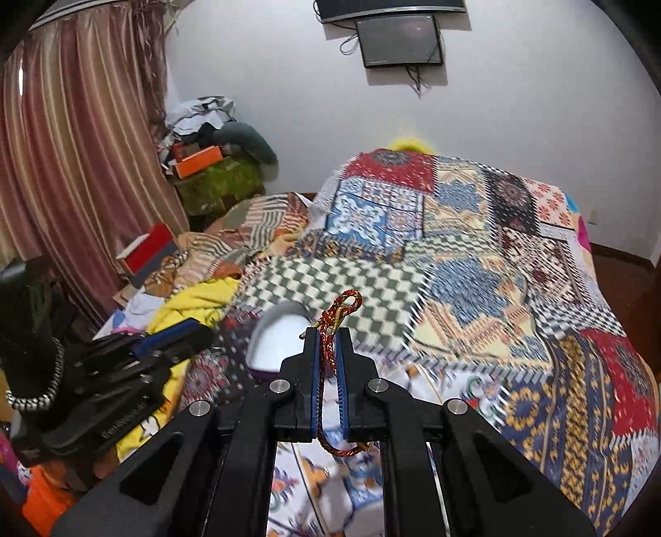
In this picture, how far from the camera is the surface at (366, 293)?
(a) 30.6 cm
(b) 60.6 cm
(a)
Find the distance between the surface at (340, 62) and the camera.
(a) 101.1 cm
(b) 50.5 cm
(a)
Report the depth value at the surface at (237, 118).
(a) 144.9 cm
(b) 292.4 cm
(a)
The surface at (466, 297) closer than the surface at (369, 421)?
(a) Yes
(b) No
(b)
80 cm — is the surface at (450, 166) closer than that to the camera?
(a) No
(b) Yes
(b)
